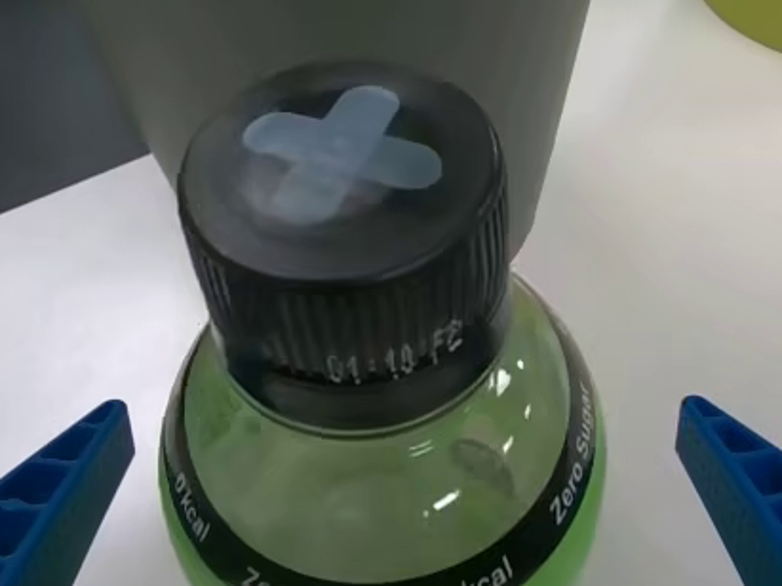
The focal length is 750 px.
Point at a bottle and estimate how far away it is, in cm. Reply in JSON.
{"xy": [366, 451], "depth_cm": 7.6}
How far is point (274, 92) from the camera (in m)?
0.072
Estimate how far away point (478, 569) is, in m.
0.081
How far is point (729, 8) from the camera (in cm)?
41.7
